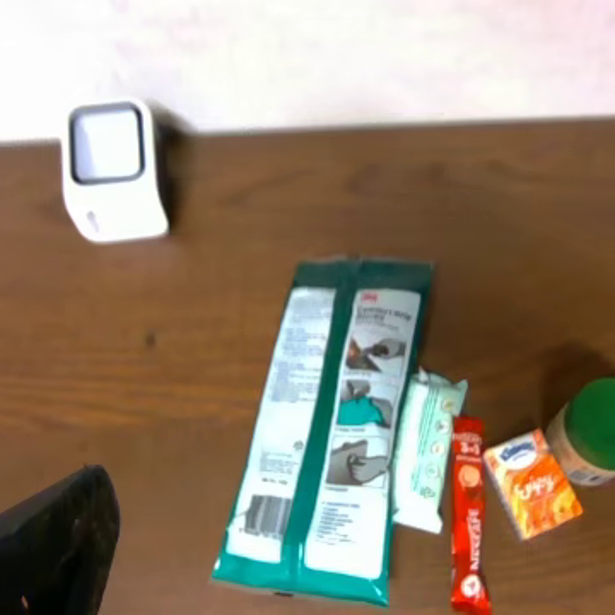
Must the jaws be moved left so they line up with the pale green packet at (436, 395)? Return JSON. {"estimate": false}
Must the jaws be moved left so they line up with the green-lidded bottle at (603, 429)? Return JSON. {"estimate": false}
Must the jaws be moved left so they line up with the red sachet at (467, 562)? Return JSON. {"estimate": false}
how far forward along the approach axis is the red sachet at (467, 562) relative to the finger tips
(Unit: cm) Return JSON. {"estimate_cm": 23.1}
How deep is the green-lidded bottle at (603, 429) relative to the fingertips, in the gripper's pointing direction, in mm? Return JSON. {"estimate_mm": 261}
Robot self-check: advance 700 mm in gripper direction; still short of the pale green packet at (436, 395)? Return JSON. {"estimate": false}
